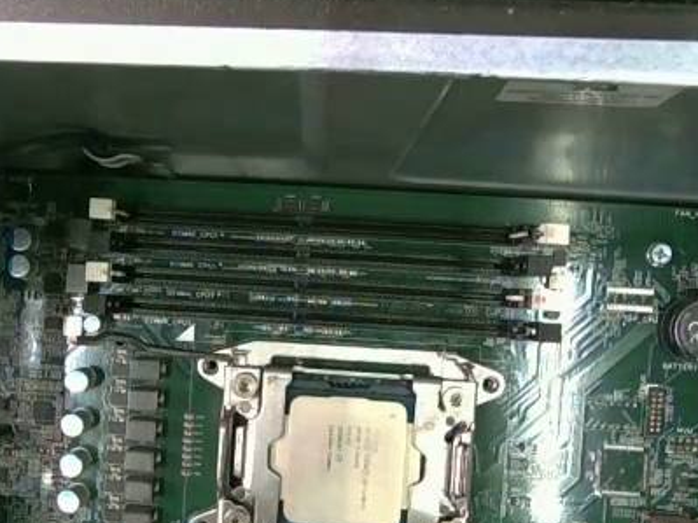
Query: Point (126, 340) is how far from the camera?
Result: Roughly 9.0 inches.
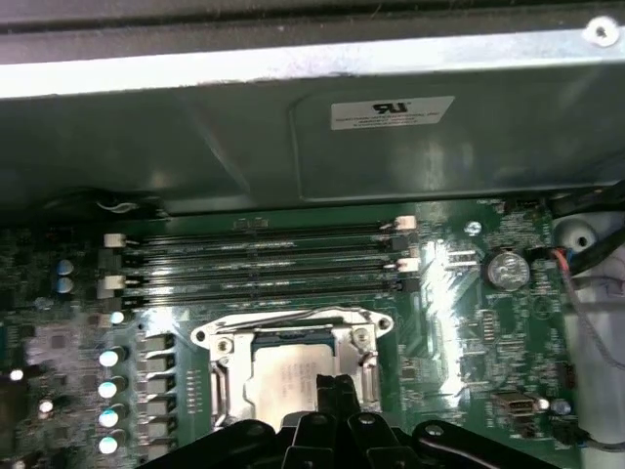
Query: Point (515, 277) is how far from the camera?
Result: Roughly 7.8 inches.
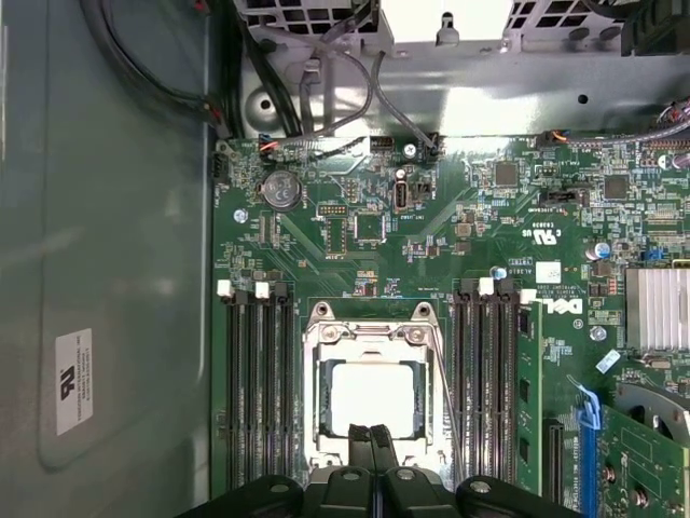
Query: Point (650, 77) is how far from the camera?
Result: Roughly 9.5 inches.
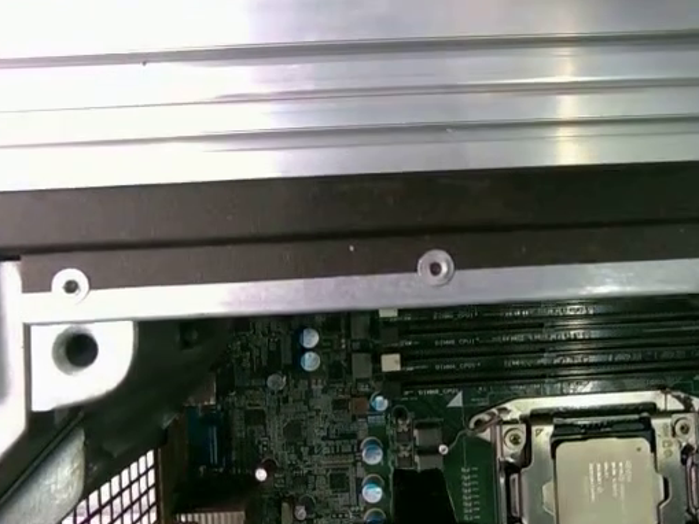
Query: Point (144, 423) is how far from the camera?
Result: Roughly 5.2 inches.
